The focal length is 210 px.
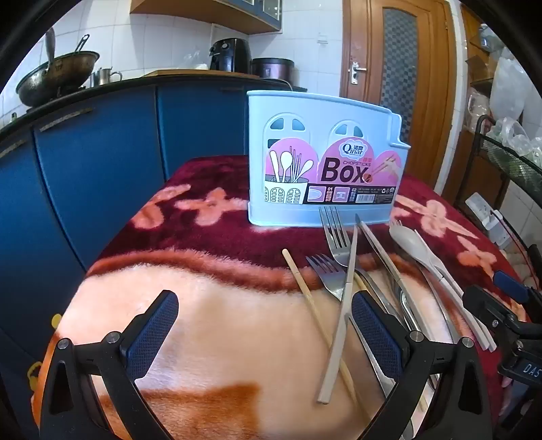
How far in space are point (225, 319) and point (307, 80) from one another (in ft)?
5.593

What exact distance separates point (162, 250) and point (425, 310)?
0.238 m

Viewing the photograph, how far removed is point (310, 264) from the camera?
6.77 inches

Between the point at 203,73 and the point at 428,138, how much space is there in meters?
1.466

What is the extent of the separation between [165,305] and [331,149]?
18.5 centimetres

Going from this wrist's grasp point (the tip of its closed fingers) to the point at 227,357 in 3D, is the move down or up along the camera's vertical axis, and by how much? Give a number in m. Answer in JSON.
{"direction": "down", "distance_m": 0.039}

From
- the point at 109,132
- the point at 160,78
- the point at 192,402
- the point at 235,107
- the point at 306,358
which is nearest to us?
the point at 192,402

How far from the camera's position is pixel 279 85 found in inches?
39.87

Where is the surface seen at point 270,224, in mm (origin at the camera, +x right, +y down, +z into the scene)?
(4, -7, 231)

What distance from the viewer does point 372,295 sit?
0.141m

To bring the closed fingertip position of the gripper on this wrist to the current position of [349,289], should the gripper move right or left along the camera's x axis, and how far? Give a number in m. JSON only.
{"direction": "right", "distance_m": 0.061}

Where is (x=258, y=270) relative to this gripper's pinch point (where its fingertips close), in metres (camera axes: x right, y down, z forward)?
(-0.006, -0.004, 0.034)

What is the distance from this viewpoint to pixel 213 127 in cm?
74.3

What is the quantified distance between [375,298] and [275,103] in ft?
0.594

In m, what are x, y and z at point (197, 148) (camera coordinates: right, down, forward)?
(-0.260, -0.311, 0.712)

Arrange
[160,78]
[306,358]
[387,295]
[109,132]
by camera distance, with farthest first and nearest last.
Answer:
[160,78] → [109,132] → [387,295] → [306,358]

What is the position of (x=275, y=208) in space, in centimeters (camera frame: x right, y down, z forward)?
(0.9, -2.4, 22.2)

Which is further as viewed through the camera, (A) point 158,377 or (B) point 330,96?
(B) point 330,96

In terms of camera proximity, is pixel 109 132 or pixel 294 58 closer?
pixel 109 132

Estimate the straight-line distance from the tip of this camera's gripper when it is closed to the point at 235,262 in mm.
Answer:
48

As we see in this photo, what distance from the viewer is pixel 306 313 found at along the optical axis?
5.23 inches

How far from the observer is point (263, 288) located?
0.150 meters

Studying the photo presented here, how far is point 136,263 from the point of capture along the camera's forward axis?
0.521 feet

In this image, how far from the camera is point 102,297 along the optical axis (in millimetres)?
124

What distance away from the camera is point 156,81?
0.428 meters

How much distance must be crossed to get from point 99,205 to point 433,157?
6.102ft

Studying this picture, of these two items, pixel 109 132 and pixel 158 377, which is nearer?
pixel 158 377
